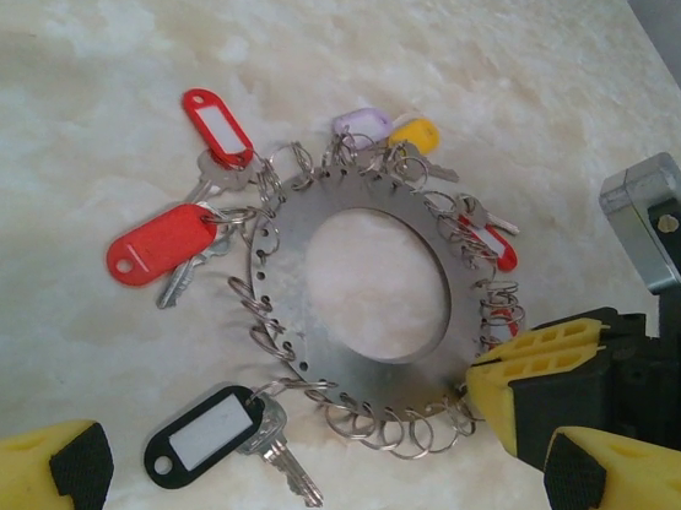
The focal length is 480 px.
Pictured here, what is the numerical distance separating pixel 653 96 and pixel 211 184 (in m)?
0.553

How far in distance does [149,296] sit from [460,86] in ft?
0.936

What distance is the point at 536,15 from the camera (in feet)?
1.632

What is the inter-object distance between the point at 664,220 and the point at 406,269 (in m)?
0.129

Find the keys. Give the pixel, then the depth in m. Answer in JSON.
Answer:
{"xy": [190, 270], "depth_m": 0.206}

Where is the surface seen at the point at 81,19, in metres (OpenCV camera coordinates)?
(-0.126, -0.115, 0.233)

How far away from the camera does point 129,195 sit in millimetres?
207

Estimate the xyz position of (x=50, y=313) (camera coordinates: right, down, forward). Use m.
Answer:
(-0.107, 0.021, 0.172)

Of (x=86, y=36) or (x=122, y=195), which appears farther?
(x=86, y=36)

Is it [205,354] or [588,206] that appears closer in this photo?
[205,354]

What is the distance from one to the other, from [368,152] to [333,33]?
0.310 ft

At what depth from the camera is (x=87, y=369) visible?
171mm

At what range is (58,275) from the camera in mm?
179

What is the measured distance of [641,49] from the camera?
60.7 centimetres

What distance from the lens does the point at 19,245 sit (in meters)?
0.177

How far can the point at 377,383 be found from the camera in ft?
0.739

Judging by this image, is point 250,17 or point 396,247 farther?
point 250,17

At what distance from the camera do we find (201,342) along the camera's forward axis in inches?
7.69
